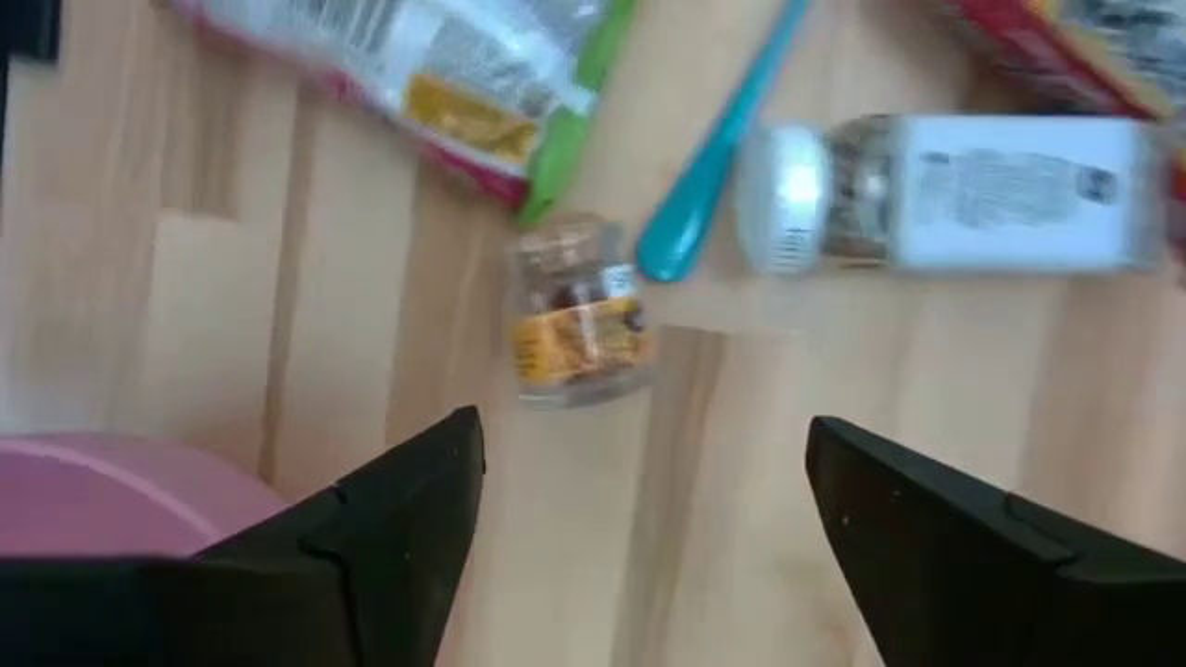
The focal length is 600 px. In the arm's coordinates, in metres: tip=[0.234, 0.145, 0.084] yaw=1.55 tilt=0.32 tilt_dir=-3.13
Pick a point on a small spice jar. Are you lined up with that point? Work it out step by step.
Small spice jar: pixel (579, 330)
Spot straight below the gripper: (631, 387)
Gap right in the image ≈ -0.016 m
Gap up in the image ≈ 0.018 m
Image right, in the arm's axes = (cos(yaw), sin(yaw)) = (cos(1.55), sin(1.55)) = (0.021, 1.000)
Image up, in the arm's axes = (-sin(yaw), cos(yaw)) = (-1.000, 0.021)
Move = gap right · image right + gap up · image up = -0.016 · (0.021, 1.000) + 0.018 · (-1.000, 0.021) = (-0.018, -0.016) m
New position = tip + move = (0.234, 0.145) + (-0.018, -0.016) = (0.216, 0.129) m
Distance to move = √((-0.018)² + (-0.016)²) = 0.024 m
Lined up (within 0.02 m)? 0.024 ≥ 0.02, so no
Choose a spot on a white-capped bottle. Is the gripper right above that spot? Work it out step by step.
White-capped bottle: pixel (964, 193)
Spot straight below the gripper: (631, 387)
Gap right in the image ≈ 0.087 m
Gap up in the image ≈ 0.055 m
Image right, in the arm's axes = (cos(yaw), sin(yaw)) = (cos(1.55), sin(1.55)) = (0.021, 1.000)
Image up, in the arm's axes = (-sin(yaw), cos(yaw)) = (-1.000, 0.021)
Move = gap right · image right + gap up · image up = 0.087 · (0.021, 1.000) + 0.055 · (-1.000, 0.021) = (-0.053, 0.088) m
New position = tip + move = (0.234, 0.145) + (-0.053, 0.088) = (0.181, 0.233) m
Distance to move = √((-0.053)² + 0.088²) = 0.103 m
Lined up (within 0.02 m)? 0.103 ≥ 0.02, so no
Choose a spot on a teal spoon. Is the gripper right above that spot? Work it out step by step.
Teal spoon: pixel (714, 145)
Spot straight below the gripper: (631, 387)
Gap right in the image ≈ 0.027 m
Gap up in the image ≈ 0.079 m
Image right, in the arm's axes = (cos(yaw), sin(yaw)) = (cos(1.55), sin(1.55)) = (0.021, 1.000)
Image up, in the arm's axes = (-sin(yaw), cos(yaw)) = (-1.000, 0.021)
Move = gap right · image right + gap up · image up = 0.027 · (0.021, 1.000) + 0.079 · (-1.000, 0.021) = (-0.078, 0.029) m
New position = tip + move = (0.234, 0.145) + (-0.078, 0.029) = (0.156, 0.174) m
Distance to move = √((-0.078)² + 0.029²) = 0.083 m
Lined up (within 0.02 m)? 0.083 ≥ 0.02, so no
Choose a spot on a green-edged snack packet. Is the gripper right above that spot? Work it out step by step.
Green-edged snack packet: pixel (417, 84)
Spot straight below the gripper: (631, 387)
Gap right in the image ≈ -0.061 m
Gap up in the image ≈ 0.087 m
Image right, in the arm's axes = (cos(yaw), sin(yaw)) = (cos(1.55), sin(1.55)) = (0.021, 1.000)
Image up, in the arm's axes = (-sin(yaw), cos(yaw)) = (-1.000, 0.021)
Move = gap right · image right + gap up · image up = -0.061 · (0.021, 1.000) + 0.087 · (-1.000, 0.021) = (-0.088, -0.059) m
New position = tip + move = (0.234, 0.145) + (-0.088, -0.059) = (0.146, 0.086) m
Distance to move = √((-0.088)² + (-0.059)²) = 0.106 m
Lined up (within 0.02 m)? 0.106 ≥ 0.02, so no
